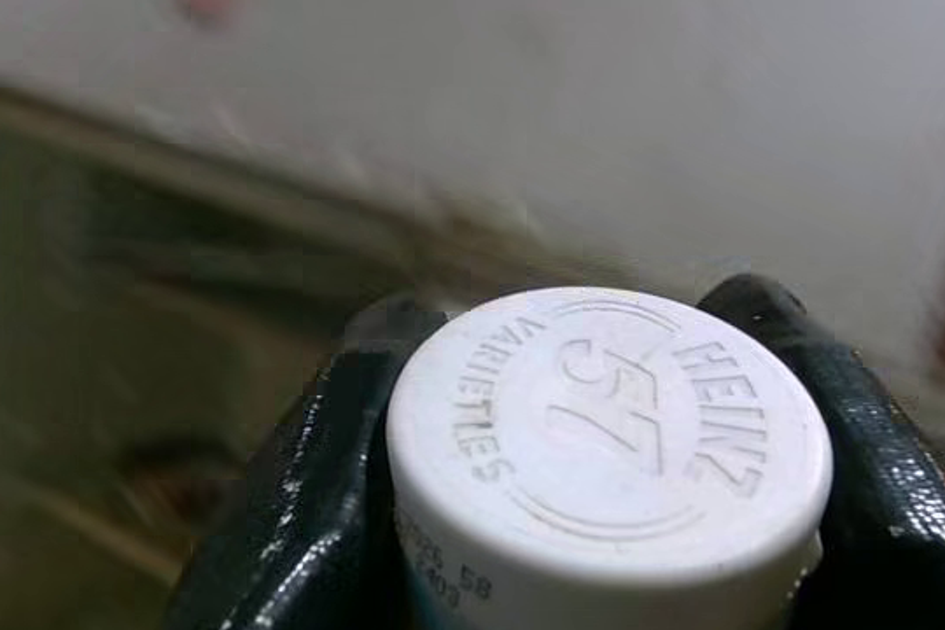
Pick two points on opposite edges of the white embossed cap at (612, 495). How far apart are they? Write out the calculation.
Physical size ≈ 3.5 cm
Edge pixels: (396, 495), (826, 495)
Size in the image = 826 - 396 = 430 px
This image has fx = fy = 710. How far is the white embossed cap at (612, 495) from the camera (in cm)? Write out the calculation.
Depth = focal length * physical size / size in the image = 710 * 3.5 / 430 = 5.8 cm
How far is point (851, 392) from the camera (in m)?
0.066
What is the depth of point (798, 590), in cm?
6.0
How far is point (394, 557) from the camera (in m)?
0.060
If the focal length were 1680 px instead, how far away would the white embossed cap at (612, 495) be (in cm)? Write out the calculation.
Depth = focal length * physical size / size in the image = 1680 * 3.5 / 430 = 13.7 cm
